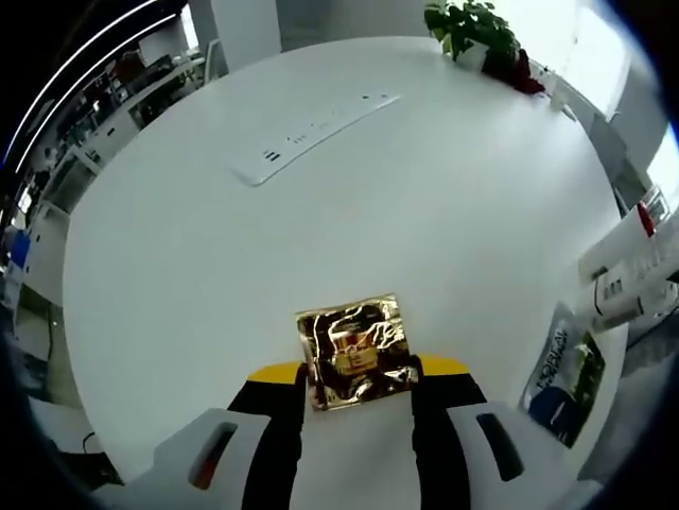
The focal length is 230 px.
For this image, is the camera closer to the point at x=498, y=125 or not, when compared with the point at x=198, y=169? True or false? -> False
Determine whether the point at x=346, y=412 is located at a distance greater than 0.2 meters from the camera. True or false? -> False
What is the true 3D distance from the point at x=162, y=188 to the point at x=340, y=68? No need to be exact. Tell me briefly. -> Somewhere around 0.46 meters.
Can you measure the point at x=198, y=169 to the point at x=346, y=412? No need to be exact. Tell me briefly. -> My estimate is 0.32 meters.
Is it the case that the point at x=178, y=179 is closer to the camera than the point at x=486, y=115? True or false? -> True
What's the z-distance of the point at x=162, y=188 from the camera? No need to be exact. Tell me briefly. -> Somewhere near 0.23 meters.
